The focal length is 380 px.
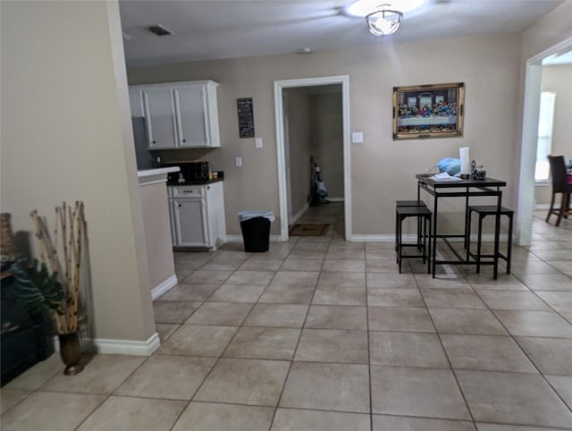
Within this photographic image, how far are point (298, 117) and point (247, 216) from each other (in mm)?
2967

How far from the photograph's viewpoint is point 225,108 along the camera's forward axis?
186 inches

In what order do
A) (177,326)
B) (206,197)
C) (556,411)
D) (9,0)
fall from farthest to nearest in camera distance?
(206,197)
(177,326)
(9,0)
(556,411)

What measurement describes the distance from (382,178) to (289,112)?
7.20 feet

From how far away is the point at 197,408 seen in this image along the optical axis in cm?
175

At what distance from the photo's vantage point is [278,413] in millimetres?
1690

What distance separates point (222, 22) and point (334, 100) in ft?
16.2

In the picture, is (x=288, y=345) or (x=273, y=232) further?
(x=273, y=232)

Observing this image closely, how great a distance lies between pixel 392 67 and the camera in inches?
168

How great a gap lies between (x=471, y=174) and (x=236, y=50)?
9.31 feet

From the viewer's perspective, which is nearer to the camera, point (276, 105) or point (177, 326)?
point (177, 326)

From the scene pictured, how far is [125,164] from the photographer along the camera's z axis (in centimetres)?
205

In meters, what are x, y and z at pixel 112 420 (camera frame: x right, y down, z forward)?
(-0.78, 0.92, 1.69)

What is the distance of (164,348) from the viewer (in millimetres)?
2311

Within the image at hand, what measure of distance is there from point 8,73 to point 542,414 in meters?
3.10

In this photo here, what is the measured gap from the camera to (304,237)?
5.06 meters

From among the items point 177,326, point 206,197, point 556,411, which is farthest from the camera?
point 206,197

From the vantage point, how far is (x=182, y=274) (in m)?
3.70

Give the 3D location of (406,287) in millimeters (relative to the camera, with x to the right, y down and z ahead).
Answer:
(991, 593, 3117)

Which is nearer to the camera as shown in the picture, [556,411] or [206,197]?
[556,411]

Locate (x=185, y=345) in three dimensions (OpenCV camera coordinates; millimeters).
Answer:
(-620, 802, 2330)

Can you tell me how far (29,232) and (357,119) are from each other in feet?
11.3

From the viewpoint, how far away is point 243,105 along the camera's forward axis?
467cm
